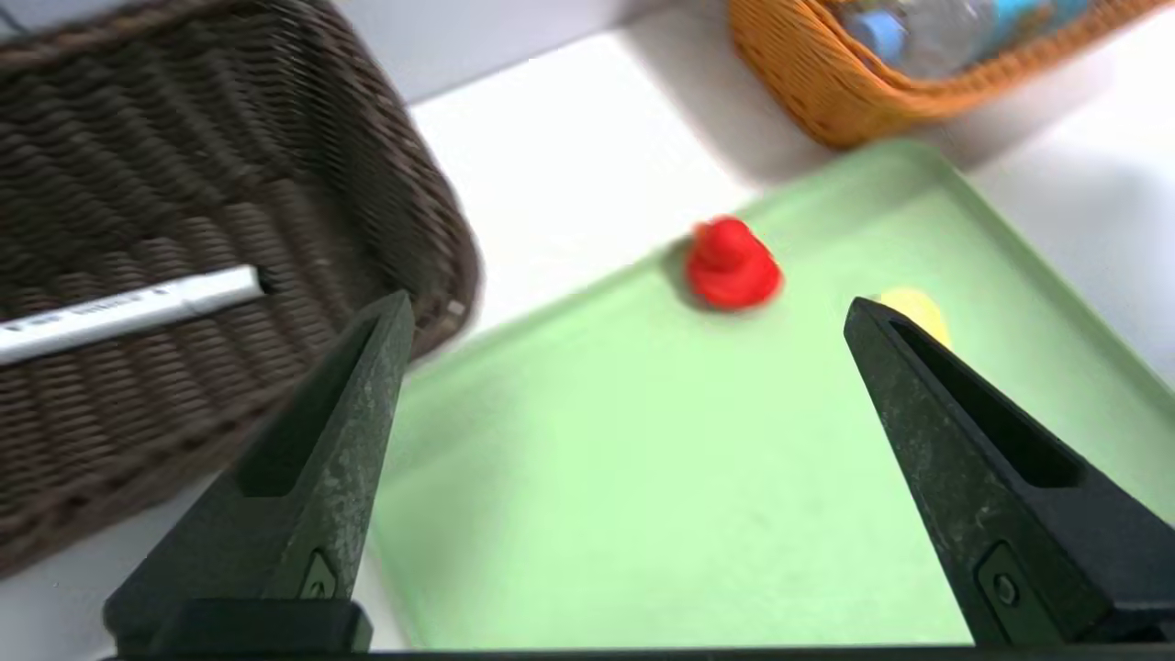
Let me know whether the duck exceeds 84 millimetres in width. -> No
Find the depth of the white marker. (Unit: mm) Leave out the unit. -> 271
